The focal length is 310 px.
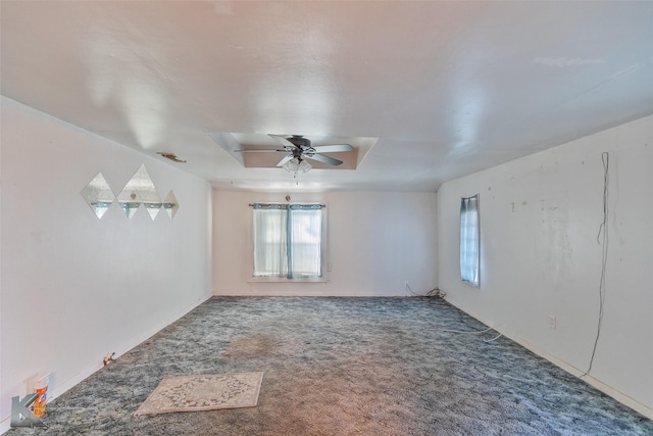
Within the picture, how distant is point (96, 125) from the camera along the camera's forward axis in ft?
8.07

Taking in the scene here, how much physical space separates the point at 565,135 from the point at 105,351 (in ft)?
15.1

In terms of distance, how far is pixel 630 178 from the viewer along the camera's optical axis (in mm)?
2330

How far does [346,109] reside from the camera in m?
2.04

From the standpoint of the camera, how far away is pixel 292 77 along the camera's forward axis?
1584mm

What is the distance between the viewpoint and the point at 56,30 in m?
1.22

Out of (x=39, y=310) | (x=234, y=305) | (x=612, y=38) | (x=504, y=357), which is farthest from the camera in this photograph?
(x=234, y=305)

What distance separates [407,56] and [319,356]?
2.86 meters

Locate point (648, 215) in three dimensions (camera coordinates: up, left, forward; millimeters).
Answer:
(15, -2302, 2209)

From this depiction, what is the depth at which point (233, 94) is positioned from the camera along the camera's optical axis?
1814 mm

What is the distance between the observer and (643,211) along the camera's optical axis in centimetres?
224

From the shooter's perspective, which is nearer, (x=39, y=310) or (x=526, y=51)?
(x=526, y=51)

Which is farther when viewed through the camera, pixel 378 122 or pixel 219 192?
pixel 219 192

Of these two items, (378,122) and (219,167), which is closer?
(378,122)

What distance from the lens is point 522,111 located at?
206 centimetres

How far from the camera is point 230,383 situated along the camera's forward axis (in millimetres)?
2637

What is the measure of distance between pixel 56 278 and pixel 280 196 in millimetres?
4078

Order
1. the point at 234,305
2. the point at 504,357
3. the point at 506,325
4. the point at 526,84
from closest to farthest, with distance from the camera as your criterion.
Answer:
the point at 526,84, the point at 504,357, the point at 506,325, the point at 234,305

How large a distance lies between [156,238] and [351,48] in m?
3.54

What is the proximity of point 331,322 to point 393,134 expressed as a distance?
292 cm

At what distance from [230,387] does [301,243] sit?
3693mm

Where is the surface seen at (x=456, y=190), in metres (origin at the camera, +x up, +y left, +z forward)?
(0.47, -2.21, 5.24)

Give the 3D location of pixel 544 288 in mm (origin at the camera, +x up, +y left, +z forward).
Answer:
(-727, -2250, 3189)
